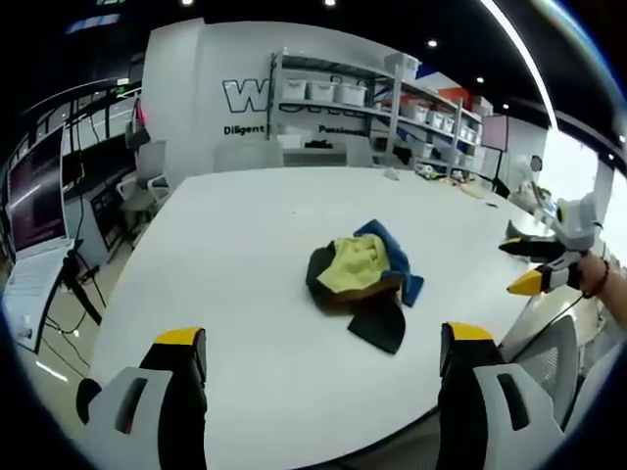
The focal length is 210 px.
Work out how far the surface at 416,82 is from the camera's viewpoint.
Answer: It's 2.74 m away.
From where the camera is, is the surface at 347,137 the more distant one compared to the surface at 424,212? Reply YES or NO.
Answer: YES
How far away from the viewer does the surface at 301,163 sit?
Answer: Maybe 2.35 m.
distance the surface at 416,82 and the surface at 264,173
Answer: I get 3.69 m.
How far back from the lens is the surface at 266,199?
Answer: Looks like 0.71 m.
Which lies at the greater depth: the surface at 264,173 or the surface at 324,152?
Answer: Farther: the surface at 324,152
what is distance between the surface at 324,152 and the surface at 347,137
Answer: Around 0.31 m.
